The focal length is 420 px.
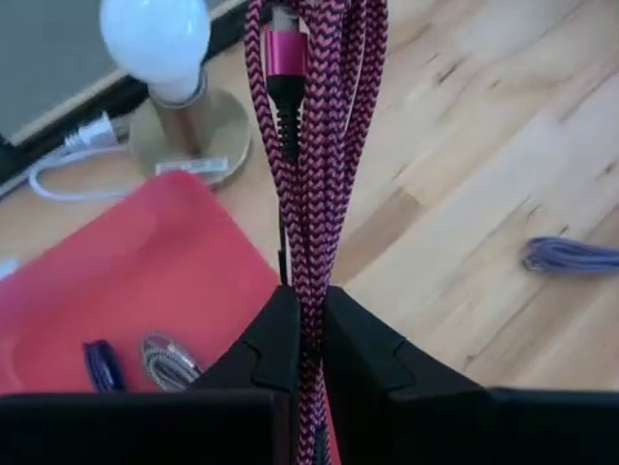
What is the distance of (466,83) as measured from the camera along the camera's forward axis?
399 mm

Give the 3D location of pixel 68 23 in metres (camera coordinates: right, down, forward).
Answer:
(-0.229, -0.199, 0.378)

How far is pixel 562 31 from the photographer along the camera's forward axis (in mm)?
432

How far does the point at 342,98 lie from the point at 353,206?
250 mm

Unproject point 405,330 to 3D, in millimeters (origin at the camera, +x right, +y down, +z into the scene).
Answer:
(70, 72, 317)

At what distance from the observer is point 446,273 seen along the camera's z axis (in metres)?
0.335

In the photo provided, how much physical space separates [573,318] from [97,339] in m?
0.356

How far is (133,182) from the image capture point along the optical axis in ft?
1.077

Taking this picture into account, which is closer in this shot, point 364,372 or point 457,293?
point 364,372

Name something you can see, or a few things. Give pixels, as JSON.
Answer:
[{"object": "bundled pink cable", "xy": [316, 142]}, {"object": "blue cable", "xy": [102, 366]}, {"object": "silver cable", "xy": [164, 362]}]

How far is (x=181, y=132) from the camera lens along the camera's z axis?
0.975ft

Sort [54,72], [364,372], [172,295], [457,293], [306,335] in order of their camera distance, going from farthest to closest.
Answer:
[54,72] > [457,293] > [172,295] > [306,335] > [364,372]

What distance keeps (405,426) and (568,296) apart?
1.127ft

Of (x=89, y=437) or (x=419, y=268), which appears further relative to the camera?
(x=419, y=268)

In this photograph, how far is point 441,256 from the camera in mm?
339

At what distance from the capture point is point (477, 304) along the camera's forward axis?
329 mm

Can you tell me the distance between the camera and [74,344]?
0.284 metres
